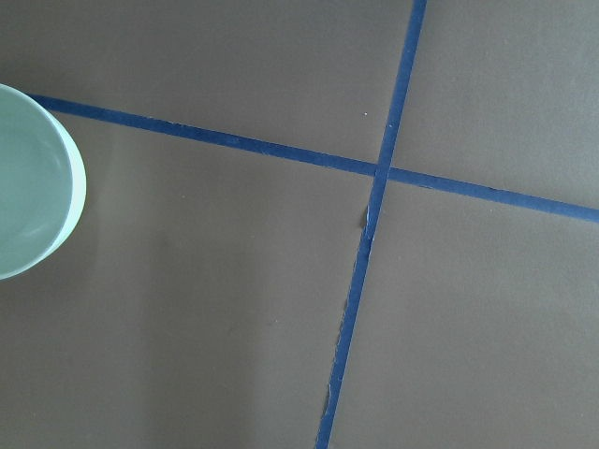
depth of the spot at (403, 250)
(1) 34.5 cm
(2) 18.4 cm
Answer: (1) 34.5 cm
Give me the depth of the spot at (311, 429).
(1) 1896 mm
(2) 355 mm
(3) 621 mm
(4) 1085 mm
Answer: (2) 355 mm
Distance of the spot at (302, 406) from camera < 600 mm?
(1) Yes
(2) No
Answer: (1) Yes
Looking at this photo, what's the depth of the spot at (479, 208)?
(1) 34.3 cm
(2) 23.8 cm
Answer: (1) 34.3 cm
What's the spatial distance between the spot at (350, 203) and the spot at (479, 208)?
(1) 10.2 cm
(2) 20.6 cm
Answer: (1) 10.2 cm
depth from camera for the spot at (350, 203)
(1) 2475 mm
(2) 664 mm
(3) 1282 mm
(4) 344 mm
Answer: (4) 344 mm
